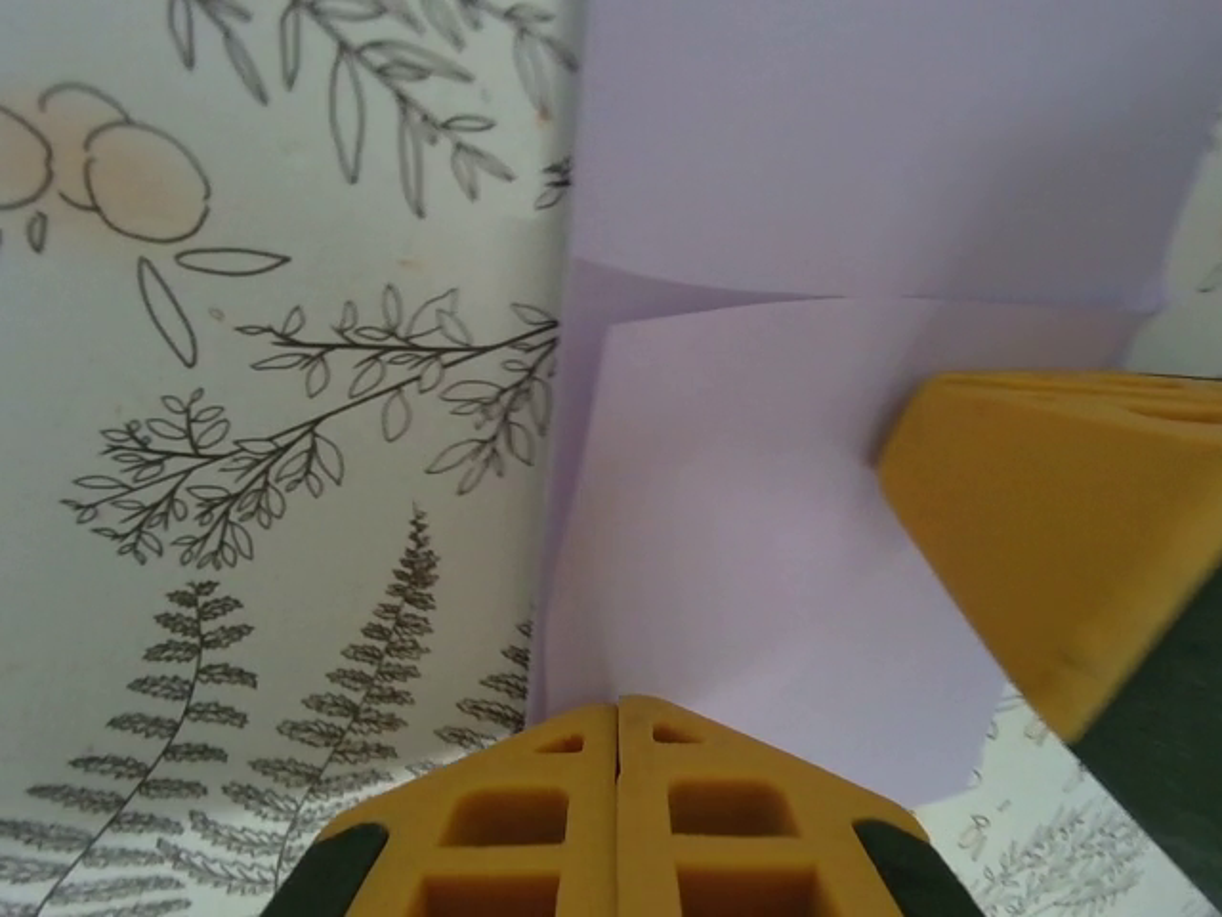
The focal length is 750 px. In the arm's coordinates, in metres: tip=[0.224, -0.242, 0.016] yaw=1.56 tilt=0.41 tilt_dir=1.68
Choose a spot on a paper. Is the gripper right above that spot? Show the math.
Paper: pixel (739, 577)
Where the gripper would land: (589, 691)
Gap right in the picture ≈ 0.023 m
Gap up in the picture ≈ 0.012 m
Picture right, in the arm's axes = (cos(yaw), sin(yaw)) = (cos(1.56), sin(1.56)) = (0.011, 1.000)
Picture up, in the arm's axes = (-sin(yaw), cos(yaw)) = (-1.000, 0.011)
Move = gap right * picture right + gap up * picture up = 0.023 * (0.011, 1.000) + 0.012 * (-1.000, 0.011) = (-0.012, 0.023) m
New position = tip + move = (0.224, -0.242) + (-0.012, 0.023) = (0.212, -0.219) m
Distance to move = sqrt((-0.012)^2 + 0.023^2) = 0.026 m
Lined up (within 0.02 m)? 0.026 >= 0.02, so no
